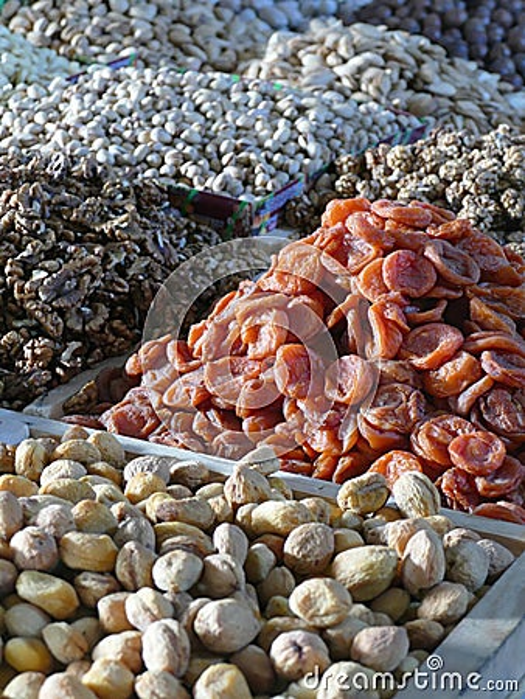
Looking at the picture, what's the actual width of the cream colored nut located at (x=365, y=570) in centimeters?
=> 2.0
